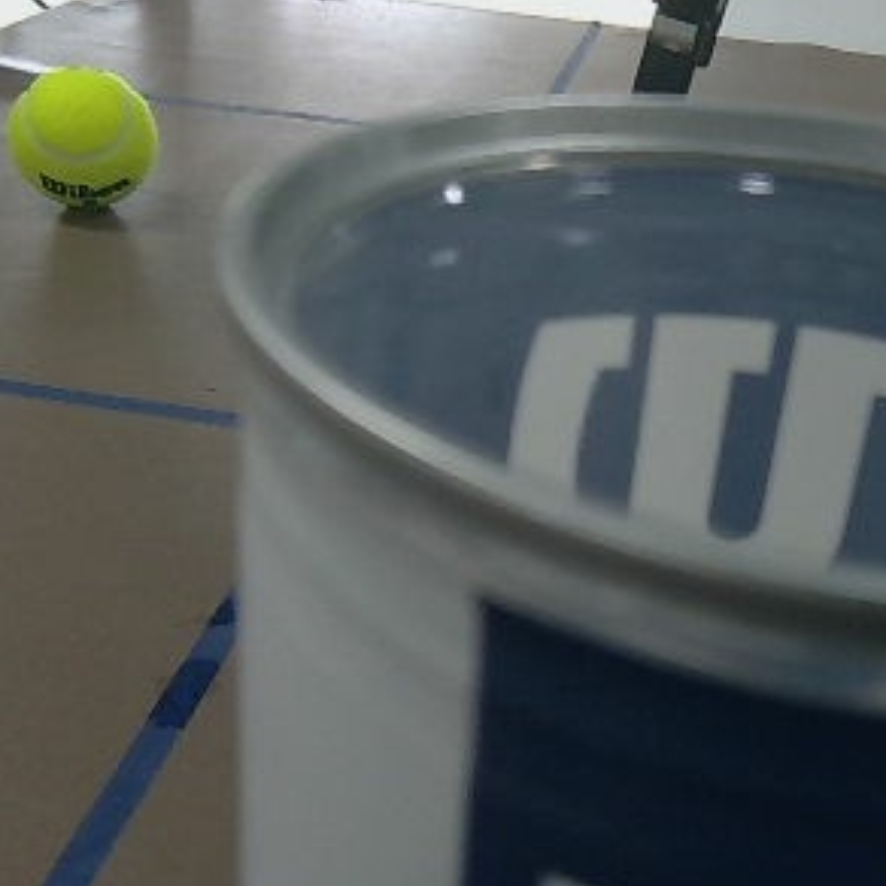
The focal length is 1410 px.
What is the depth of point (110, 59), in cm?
93.8
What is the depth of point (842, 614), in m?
0.128
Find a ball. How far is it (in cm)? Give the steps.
Position in the image: (80, 122)
Edges: (34, 185), (132, 87)
Size in the image = √((132 - 34)² + (185 - 87)²) = 139 px
Actual size ≈ 6.6 cm
Distance = focal length · actual size / size in the image = 1410 · 6.6 / 139 = 66.9 cm
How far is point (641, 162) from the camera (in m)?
0.213
